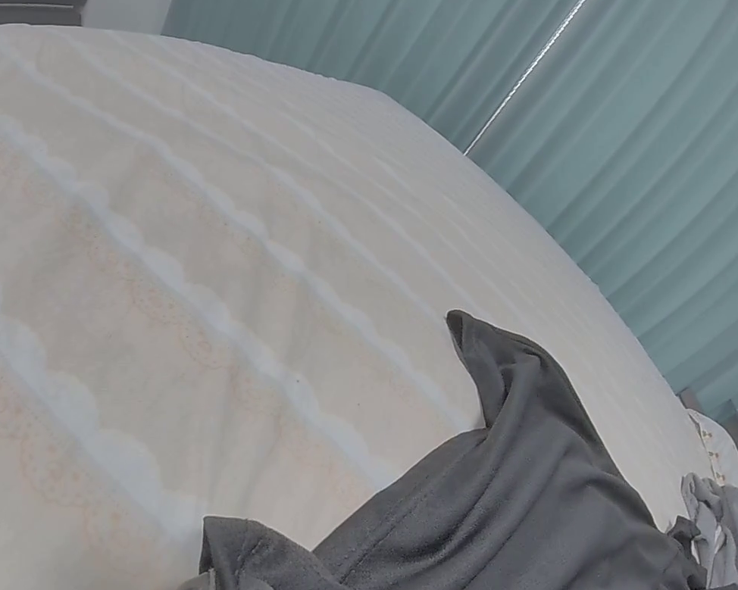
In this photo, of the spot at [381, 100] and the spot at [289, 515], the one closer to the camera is the spot at [289, 515].
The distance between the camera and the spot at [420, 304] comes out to 29.5 cm.
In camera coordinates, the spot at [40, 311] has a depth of 10.9 cm.
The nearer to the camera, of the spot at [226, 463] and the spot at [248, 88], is the spot at [226, 463].
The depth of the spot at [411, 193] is 48.8 cm.
